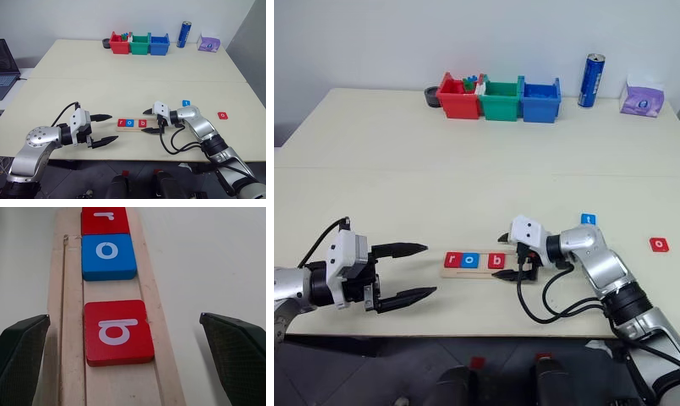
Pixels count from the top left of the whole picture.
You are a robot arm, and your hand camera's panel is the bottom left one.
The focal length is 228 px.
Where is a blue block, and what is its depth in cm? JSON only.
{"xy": [107, 256], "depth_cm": 13.7}
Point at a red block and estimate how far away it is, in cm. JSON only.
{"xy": [118, 331], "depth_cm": 11.1}
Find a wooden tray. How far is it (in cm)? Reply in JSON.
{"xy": [112, 393], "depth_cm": 10.2}
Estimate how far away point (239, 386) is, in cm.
7.6
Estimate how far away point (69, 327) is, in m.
0.118
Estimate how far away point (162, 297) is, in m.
0.134
